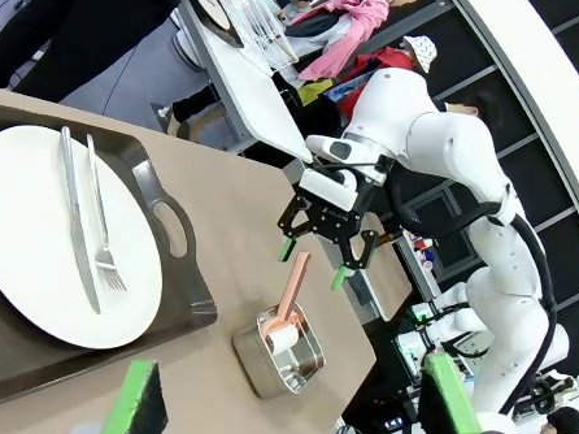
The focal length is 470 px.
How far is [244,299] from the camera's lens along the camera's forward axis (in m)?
0.747

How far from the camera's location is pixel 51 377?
0.346 m

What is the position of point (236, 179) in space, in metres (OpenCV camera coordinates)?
(-0.108, -0.076, 0.966)

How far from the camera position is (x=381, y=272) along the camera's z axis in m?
2.357

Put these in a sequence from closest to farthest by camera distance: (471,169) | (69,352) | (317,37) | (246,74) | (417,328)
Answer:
(69,352)
(471,169)
(246,74)
(417,328)
(317,37)

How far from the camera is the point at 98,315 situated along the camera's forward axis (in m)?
0.433

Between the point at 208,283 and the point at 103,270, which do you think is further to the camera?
the point at 208,283

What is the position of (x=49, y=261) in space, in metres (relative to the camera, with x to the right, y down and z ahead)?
(-0.229, 0.041, 0.411)

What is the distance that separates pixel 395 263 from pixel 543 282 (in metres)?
2.122

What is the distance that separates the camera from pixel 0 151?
40.2cm

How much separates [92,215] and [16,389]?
232 mm

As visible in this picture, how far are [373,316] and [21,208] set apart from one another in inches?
73.35

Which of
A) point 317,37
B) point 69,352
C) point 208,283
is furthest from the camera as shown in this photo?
point 317,37

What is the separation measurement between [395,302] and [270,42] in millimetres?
1416

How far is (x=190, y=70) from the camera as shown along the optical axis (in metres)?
3.585

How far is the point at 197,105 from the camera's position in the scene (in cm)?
288.7

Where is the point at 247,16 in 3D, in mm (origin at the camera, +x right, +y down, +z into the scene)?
(-190, -916, 2019)

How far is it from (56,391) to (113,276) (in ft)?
0.513

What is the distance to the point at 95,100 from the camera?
2236mm

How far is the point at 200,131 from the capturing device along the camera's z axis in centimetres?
291.0

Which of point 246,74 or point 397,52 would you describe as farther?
point 397,52

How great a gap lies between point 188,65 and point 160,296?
3425 millimetres

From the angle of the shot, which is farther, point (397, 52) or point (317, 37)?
point (397, 52)
